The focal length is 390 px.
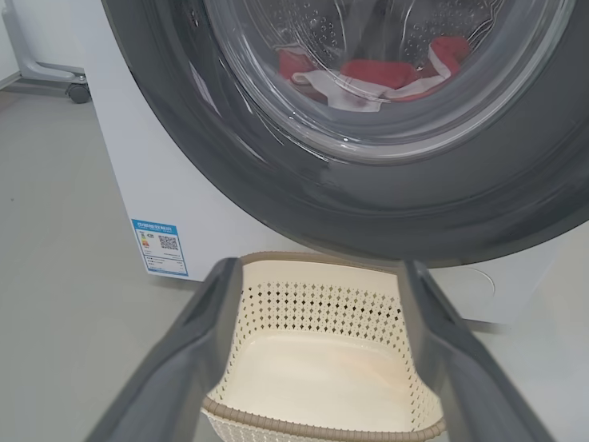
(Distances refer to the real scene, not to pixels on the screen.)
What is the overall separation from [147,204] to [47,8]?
0.82 meters

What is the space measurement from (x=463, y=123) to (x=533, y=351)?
39.8 cm

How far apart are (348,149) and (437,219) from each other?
123 mm

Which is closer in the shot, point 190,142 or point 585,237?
point 190,142

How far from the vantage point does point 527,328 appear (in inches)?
23.43

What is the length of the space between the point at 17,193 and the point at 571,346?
1.06m

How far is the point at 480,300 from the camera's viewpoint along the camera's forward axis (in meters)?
0.54

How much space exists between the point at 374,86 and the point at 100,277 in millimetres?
525

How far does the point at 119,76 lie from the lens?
43.1cm

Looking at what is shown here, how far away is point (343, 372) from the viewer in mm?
532

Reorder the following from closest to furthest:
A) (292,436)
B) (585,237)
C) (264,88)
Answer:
(292,436)
(264,88)
(585,237)

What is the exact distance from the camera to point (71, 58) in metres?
1.10

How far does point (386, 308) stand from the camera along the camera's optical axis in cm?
52.2

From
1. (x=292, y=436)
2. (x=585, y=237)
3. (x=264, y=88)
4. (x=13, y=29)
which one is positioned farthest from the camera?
(x=13, y=29)

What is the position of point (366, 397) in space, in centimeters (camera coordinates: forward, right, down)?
(50.3, 9.5, 23.4)

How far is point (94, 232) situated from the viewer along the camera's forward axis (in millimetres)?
742

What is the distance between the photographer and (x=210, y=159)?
1.409 feet

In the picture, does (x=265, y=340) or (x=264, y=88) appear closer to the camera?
(x=264, y=88)

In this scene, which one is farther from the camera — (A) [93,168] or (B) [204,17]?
(A) [93,168]

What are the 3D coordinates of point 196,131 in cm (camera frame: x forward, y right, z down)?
(41.6, -10.0, -9.2)

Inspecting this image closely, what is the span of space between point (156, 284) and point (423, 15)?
54.4cm

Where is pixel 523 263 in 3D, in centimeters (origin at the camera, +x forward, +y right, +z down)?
(48.9, 30.2, 5.6)

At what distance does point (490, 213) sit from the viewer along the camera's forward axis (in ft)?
1.28
